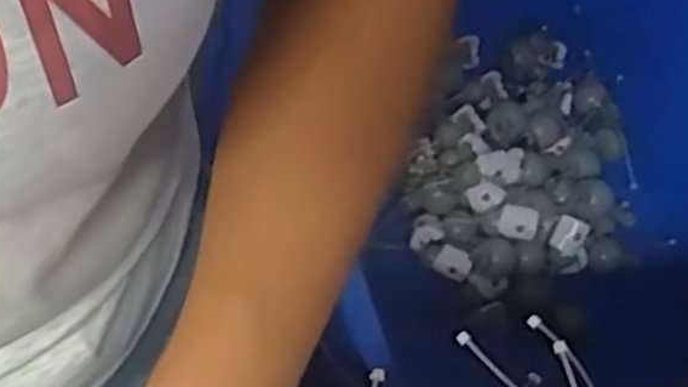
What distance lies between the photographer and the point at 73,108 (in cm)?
19.7

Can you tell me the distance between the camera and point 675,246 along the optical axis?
86.5 cm

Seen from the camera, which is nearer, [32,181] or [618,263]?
[32,181]

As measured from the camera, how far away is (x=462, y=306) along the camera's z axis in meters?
0.832

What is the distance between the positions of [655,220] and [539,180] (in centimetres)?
11.3

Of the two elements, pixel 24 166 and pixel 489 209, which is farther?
pixel 489 209

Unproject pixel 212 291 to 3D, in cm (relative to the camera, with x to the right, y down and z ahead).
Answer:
(-4.1, 3.0, 28.3)

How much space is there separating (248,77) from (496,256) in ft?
1.747

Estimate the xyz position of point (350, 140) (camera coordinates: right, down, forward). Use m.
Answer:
(0.002, -0.017, 0.305)

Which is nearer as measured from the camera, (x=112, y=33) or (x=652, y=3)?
(x=112, y=33)

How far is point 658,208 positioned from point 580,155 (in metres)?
0.093

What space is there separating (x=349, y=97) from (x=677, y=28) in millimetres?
632

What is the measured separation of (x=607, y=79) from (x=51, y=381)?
70.0cm

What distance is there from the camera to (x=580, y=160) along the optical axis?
0.845 metres

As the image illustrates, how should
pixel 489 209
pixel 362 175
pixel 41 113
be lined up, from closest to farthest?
pixel 41 113 → pixel 362 175 → pixel 489 209

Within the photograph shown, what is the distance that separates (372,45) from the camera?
29.9 centimetres

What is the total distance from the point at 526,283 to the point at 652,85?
0.222 metres

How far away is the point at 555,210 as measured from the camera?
83.0cm

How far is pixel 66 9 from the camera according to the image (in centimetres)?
18.1

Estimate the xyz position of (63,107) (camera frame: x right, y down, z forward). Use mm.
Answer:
(-60, -19, 195)

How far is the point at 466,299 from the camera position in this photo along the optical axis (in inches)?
32.50

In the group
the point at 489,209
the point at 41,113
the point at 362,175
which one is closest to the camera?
the point at 41,113

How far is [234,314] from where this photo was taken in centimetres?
27.2
